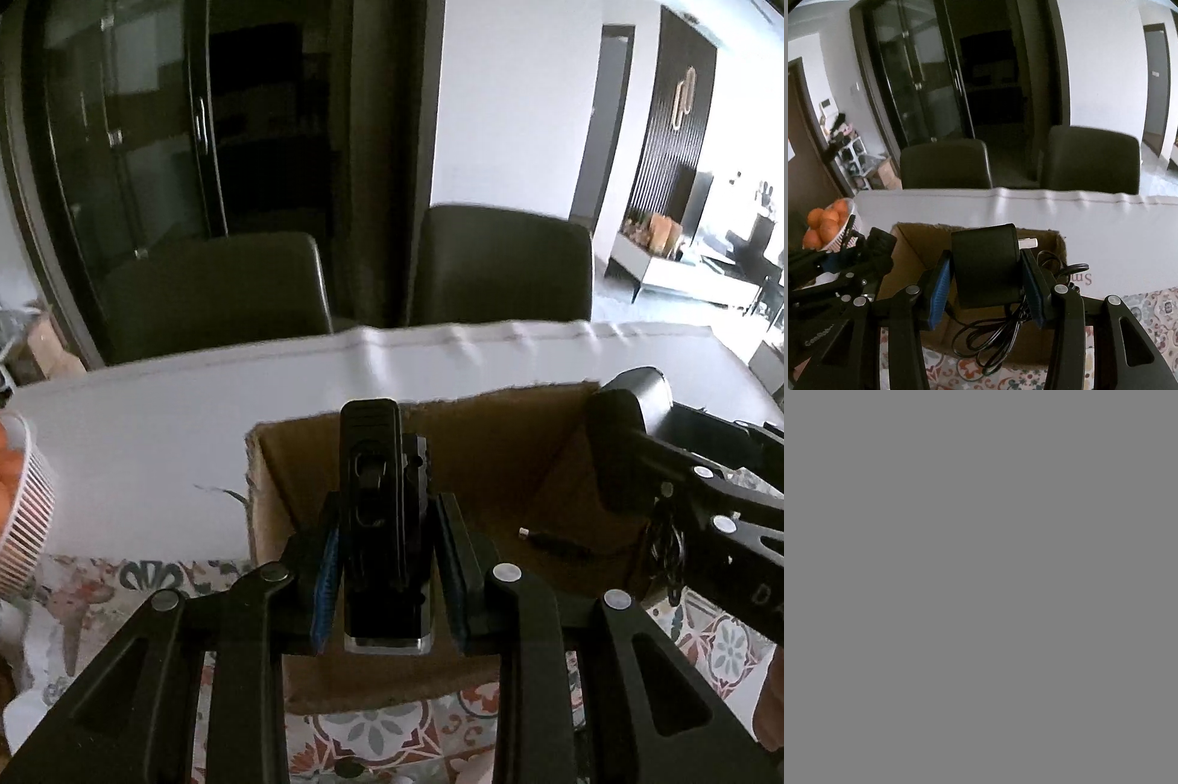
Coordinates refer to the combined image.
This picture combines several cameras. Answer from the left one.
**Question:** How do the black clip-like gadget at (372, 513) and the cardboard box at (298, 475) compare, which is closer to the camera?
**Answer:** The black clip-like gadget

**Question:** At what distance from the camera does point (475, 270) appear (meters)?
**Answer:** 0.659 meters

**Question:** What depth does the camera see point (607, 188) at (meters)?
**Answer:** 2.152 meters

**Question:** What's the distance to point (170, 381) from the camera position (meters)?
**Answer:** 0.425 meters

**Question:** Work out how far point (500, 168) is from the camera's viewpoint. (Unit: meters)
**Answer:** 1.096 meters

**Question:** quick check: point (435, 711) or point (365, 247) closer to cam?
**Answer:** Point (435, 711)

